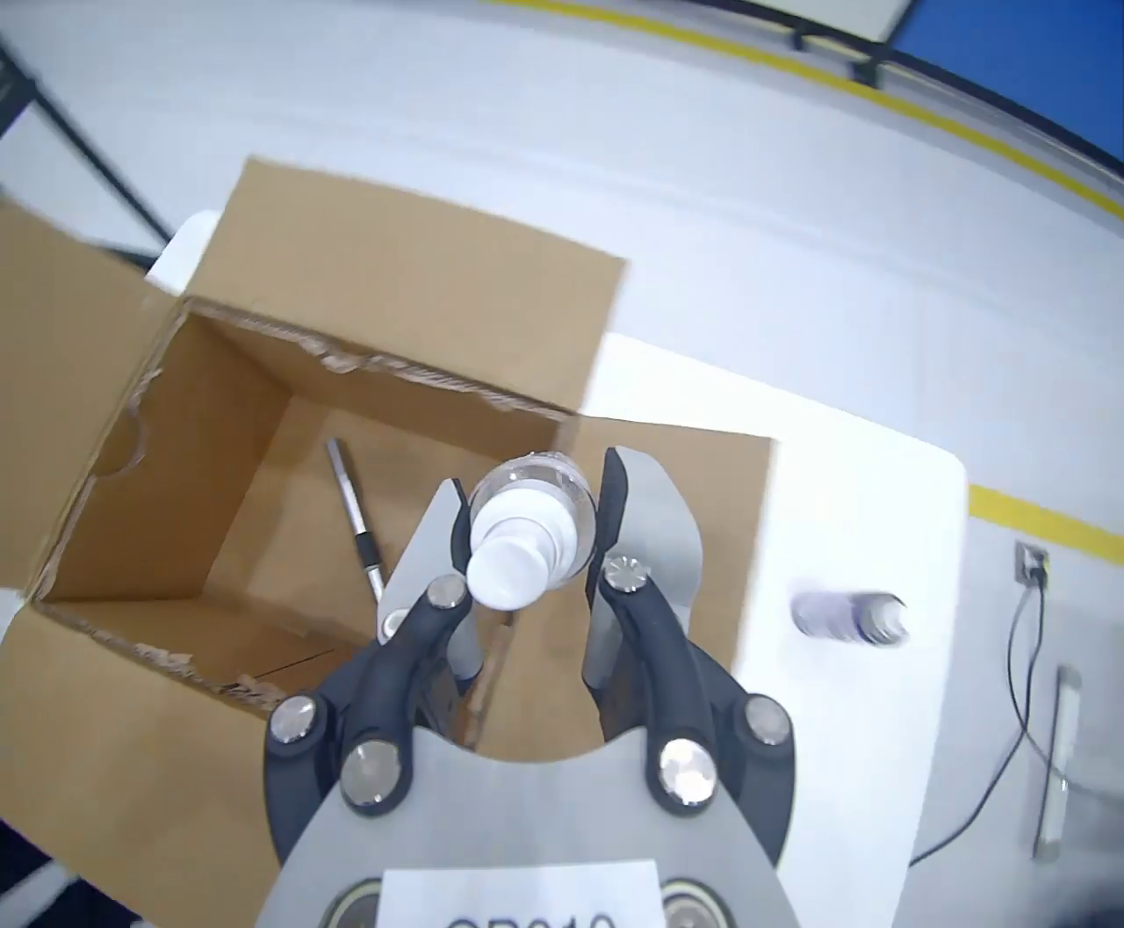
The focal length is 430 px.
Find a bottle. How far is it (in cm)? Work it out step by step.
Position in the image: (845, 617)
Edge pixels: (849, 594), (849, 641)
Apparent size = 641 - 594 = 47 px
Physical size ≈ 3.9 cm
Distance = focal length · physical size / apparent size = 430 · 3.9 / 47 = 35.7 cm
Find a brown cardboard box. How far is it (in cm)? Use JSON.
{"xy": [177, 540], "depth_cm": 36.3}
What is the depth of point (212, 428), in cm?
36.1
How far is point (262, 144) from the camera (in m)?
1.386
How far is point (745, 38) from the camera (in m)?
1.653
